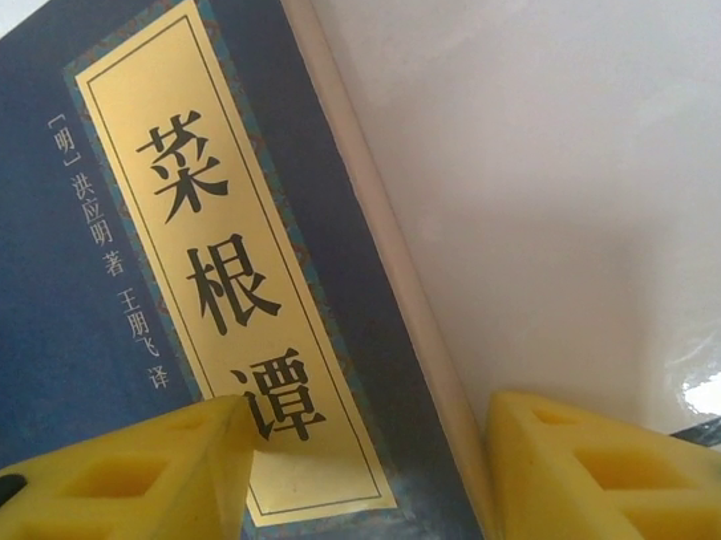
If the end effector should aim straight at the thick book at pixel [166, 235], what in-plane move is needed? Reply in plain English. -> The lateral and vertical move bringing the gripper in line with the thick book at pixel [166, 235] is 0.036 metres to the left and 0.029 metres up.
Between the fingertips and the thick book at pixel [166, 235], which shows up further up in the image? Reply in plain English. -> The thick book at pixel [166, 235] is further up in the image.
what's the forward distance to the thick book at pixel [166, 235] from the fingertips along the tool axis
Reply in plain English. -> Only counting the approach direction, the thick book at pixel [166, 235] is forward of the fingertip plane by 0.015 metres.
